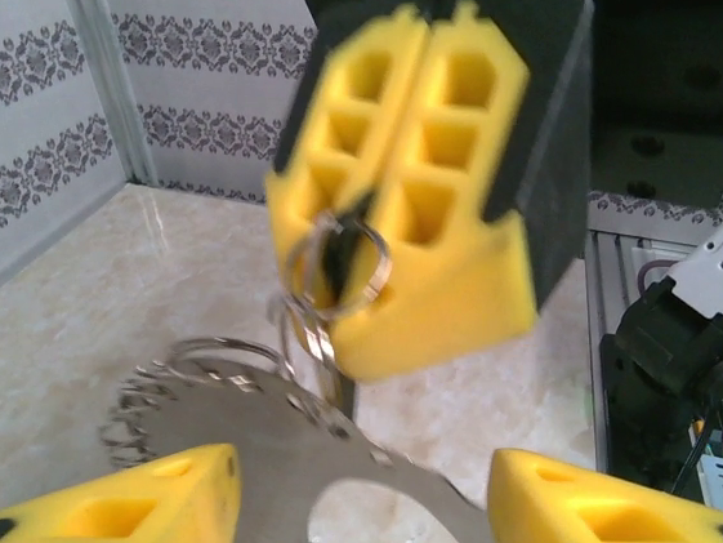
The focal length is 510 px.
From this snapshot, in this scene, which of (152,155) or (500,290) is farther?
(152,155)

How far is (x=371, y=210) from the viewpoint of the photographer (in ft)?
0.29

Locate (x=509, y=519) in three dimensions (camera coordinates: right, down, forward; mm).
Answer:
(24, 41, 82)

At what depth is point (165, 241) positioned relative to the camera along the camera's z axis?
2.311ft

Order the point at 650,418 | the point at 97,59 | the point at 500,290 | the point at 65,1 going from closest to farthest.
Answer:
the point at 500,290 < the point at 650,418 < the point at 65,1 < the point at 97,59

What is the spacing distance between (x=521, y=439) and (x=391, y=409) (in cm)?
12.3

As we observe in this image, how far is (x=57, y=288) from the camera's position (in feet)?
2.06

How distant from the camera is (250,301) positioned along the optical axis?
60.9 centimetres

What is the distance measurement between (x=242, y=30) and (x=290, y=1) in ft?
0.27

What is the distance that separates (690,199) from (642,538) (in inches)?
3.21

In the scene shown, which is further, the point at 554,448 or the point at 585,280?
the point at 585,280

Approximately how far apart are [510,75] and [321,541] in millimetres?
398

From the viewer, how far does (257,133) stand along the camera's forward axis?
0.79 metres

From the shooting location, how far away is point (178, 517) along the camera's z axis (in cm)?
6.6

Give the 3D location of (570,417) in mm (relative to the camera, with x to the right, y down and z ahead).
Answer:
(200, 139, 480)

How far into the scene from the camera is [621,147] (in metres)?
0.12

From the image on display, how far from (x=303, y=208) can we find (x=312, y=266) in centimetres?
1.5

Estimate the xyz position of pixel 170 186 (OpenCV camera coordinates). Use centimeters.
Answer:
(-34.0, -15.1, 90.5)

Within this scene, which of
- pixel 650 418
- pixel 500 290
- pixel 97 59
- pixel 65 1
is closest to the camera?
pixel 500 290

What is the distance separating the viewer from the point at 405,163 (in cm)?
8.6

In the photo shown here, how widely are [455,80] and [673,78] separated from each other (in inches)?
1.86

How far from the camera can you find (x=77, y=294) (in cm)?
61.8

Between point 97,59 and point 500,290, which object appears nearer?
point 500,290
